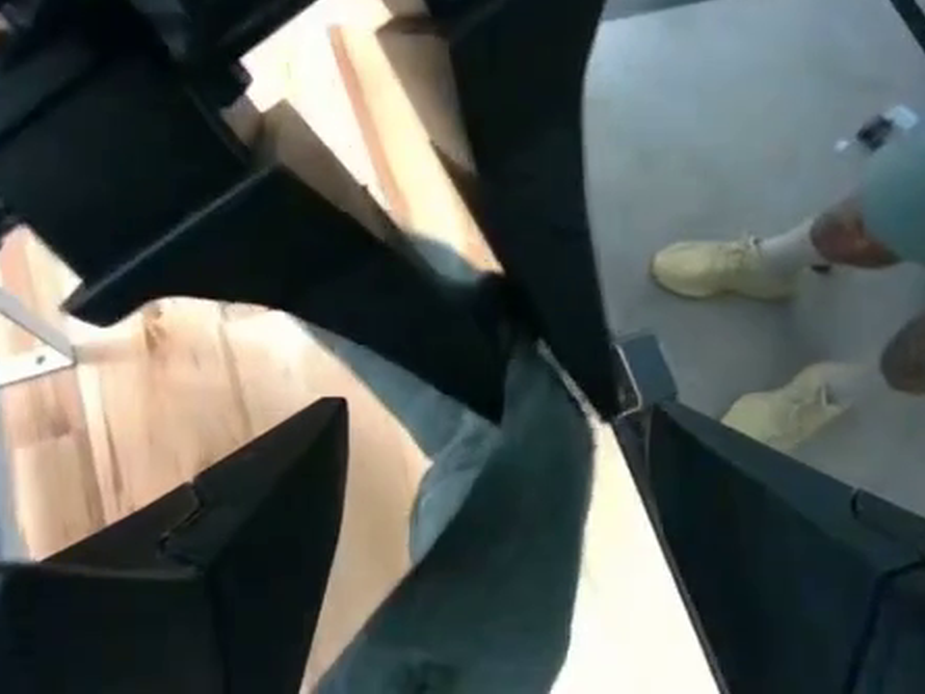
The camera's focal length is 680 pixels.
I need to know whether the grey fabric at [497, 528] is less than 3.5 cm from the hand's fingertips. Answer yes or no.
yes
